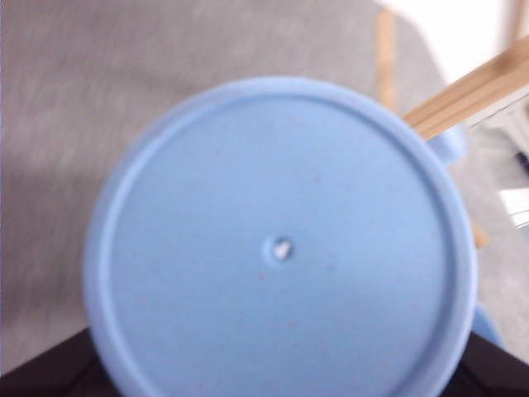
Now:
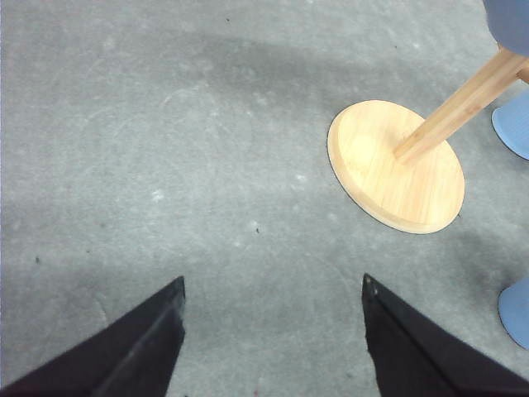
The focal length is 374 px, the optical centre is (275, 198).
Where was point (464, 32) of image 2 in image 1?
[339, 73]
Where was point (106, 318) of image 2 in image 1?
out of view
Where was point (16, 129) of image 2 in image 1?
out of view
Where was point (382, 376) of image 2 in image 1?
on the gripper
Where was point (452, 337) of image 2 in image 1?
on the gripper
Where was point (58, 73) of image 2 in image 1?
out of view
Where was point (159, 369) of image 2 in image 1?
on the gripper
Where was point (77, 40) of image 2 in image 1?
out of view
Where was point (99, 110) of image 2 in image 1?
out of view
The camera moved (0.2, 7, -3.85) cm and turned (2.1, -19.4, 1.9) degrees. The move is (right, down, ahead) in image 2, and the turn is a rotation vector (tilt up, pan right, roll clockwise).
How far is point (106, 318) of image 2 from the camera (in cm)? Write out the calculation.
In image 1: out of view, so can't triangulate
Depth by eye: about 23.3 cm
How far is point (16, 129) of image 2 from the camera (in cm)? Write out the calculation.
In image 1: out of view, so can't triangulate
Depth by eye: about 27.1 cm
